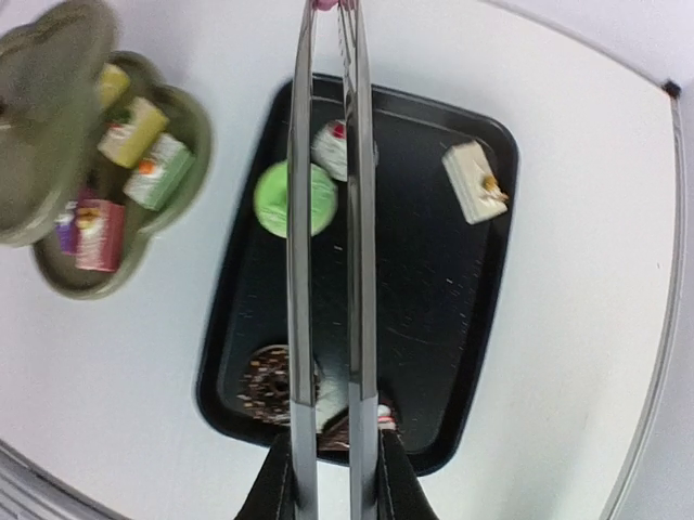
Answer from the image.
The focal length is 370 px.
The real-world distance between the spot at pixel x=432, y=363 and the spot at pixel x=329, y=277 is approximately 12 cm.
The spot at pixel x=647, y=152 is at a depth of 35 cm.
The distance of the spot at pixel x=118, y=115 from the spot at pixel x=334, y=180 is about 23 cm.
